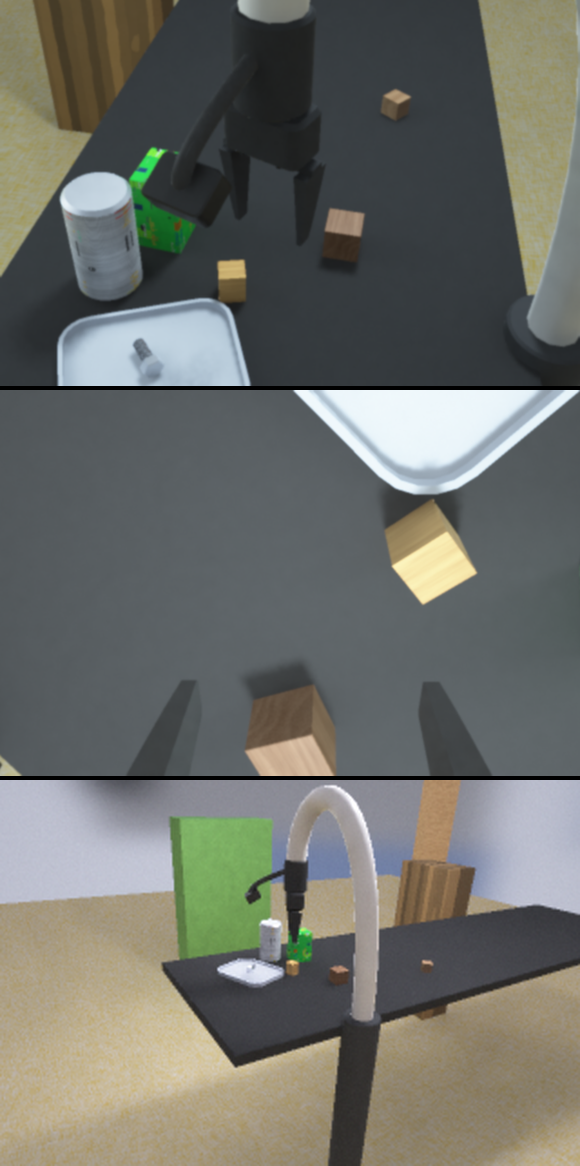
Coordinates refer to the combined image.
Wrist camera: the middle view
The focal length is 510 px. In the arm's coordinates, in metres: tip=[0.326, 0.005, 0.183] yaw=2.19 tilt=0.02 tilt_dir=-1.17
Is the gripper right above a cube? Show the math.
Cube: pixel (291, 735)
Going straight down, the gripper lands at: (318, 514)
Error right in the image ≈ -0.012 m
Error up in the image ≈ -0.114 m
Image right, in the arm's axes = (cos(yaw), sin(yaw)) = (cos(2.19), sin(2.19)) = (-0.580, 0.814)
Image up, in the arm's axes = (-sin(yaw), cos(yaw)) = (-0.814, -0.580)
Move = error right · image right + error up · image up = -0.012 · (-0.580, 0.814) + (-0.114) · (-0.814, -0.580) = (0.100, 0.056) m
Goal = tip + move = (0.326, 0.005) + (0.100, 0.056) = (0.426, 0.061) m
Length of the move = √(0.100² + 0.056²) = 0.115 m
Lined up (within 0.02 m)? 0.115 ≥ 0.02, so no
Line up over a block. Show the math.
Block: pixel (428, 552)
Going straight down, the gripper lands at: (318, 514)
Error right in the image ≈ 0.047 m
Error up in the image ≈ -0.001 m
Image right, in the arm's axes = (cos(yaw), sin(yaw)) = (cos(2.19), sin(2.19)) = (-0.580, 0.814)
Image up, in the arm's axes = (-sin(yaw), cos(yaw)) = (-0.814, -0.580)
Move = error right · image right + error up · image up = 0.047 · (-0.580, 0.814) + (-0.001) · (-0.814, -0.580) = (-0.026, 0.039) m
Goal = tip + move = (0.326, 0.005) + (-0.026, 0.039) = (0.300, 0.044) m
Length of the move = √((-0.026)² + 0.039²) = 0.047 m
Lined up to begin with (within 0.02 m)? 0.047 ≥ 0.02, so no
